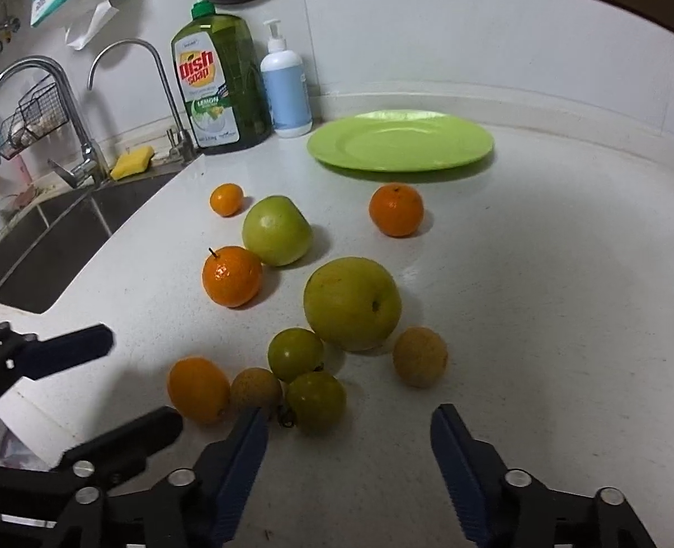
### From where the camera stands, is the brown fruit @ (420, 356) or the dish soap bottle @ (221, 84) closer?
The brown fruit

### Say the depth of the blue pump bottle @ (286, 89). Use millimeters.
Roughly 439 millimeters

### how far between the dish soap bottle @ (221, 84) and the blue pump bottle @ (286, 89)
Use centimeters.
Roughly 9.2 centimeters

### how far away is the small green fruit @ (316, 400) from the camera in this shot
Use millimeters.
Roughly 144 millimeters

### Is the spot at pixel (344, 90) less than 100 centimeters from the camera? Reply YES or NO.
YES

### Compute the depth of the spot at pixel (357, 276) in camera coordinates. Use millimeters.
Roughly 167 millimeters

